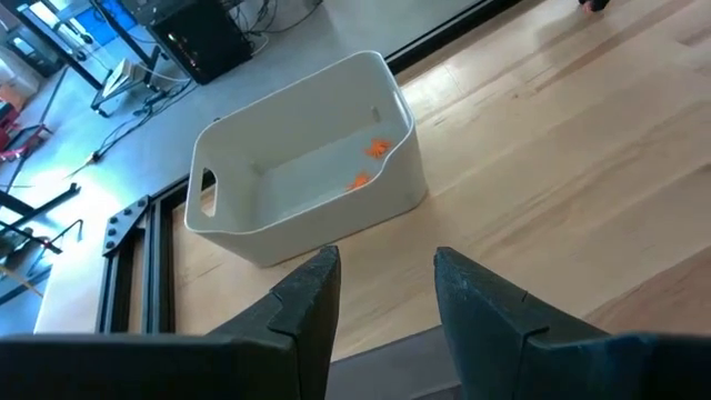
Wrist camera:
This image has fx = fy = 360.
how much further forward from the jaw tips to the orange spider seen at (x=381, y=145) About 26.0 centimetres along the axis.
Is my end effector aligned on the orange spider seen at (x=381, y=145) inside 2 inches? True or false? True
